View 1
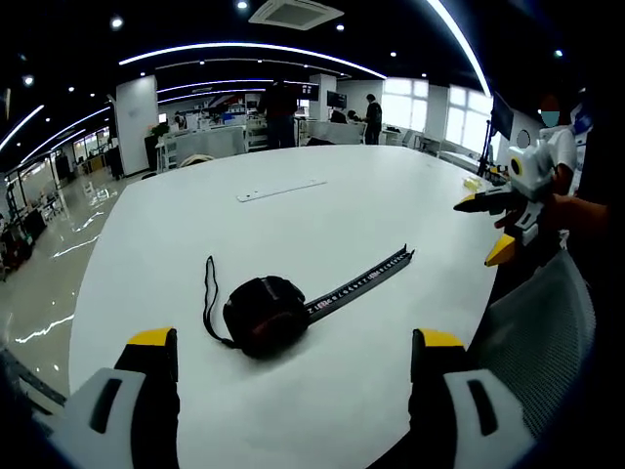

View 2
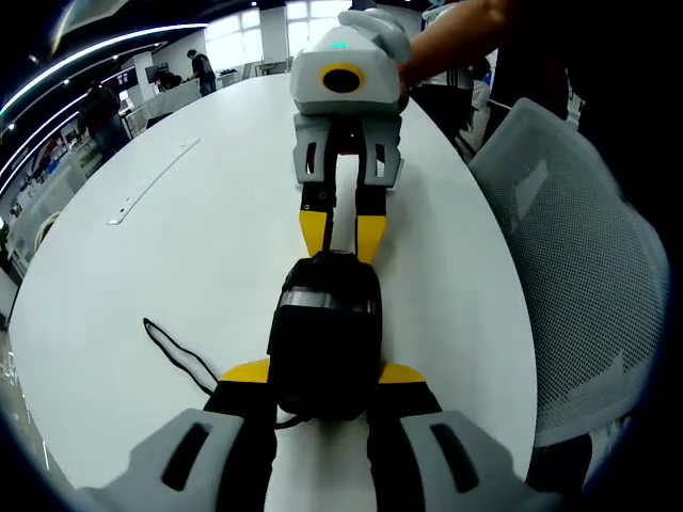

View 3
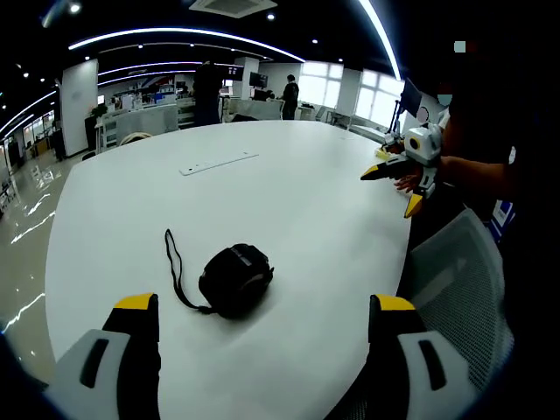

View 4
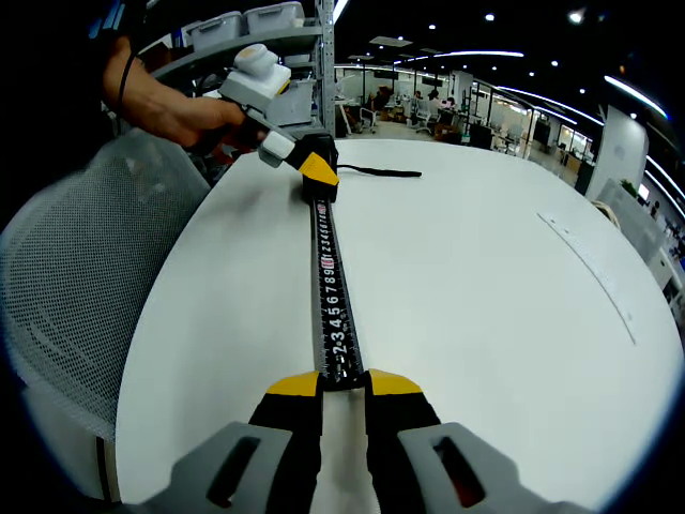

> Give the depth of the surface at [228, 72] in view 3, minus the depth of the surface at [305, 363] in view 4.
252.6 cm
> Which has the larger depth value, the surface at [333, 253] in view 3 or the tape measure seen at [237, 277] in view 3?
the surface at [333, 253] in view 3
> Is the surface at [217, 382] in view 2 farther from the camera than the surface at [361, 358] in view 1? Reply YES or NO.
NO
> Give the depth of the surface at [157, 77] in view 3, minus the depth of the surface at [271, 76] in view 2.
266.1 cm
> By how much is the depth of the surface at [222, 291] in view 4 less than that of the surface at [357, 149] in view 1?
106.7 cm
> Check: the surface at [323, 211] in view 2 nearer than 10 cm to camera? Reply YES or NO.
NO
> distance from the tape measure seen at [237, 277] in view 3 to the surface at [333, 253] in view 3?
~20.7 cm
